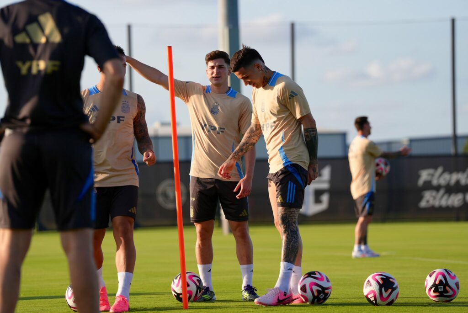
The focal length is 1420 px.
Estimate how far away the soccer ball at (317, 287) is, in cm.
1282.0
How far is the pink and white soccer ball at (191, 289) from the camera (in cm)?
1355.5
